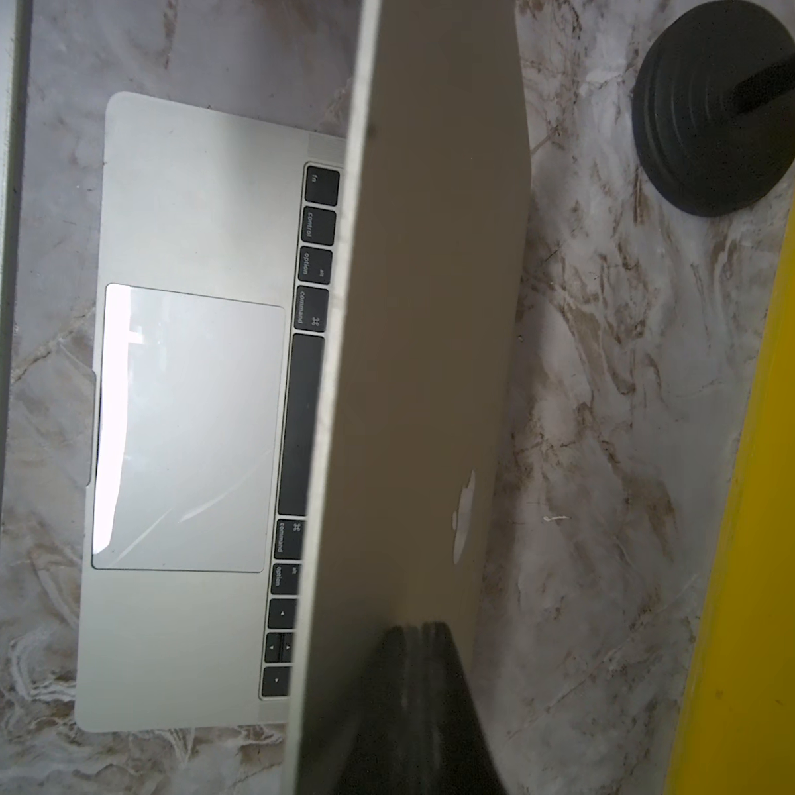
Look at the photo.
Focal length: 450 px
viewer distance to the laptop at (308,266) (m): 0.240
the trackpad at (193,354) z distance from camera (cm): 23.5
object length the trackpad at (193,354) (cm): 13.9
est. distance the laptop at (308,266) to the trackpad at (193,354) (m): 0.074
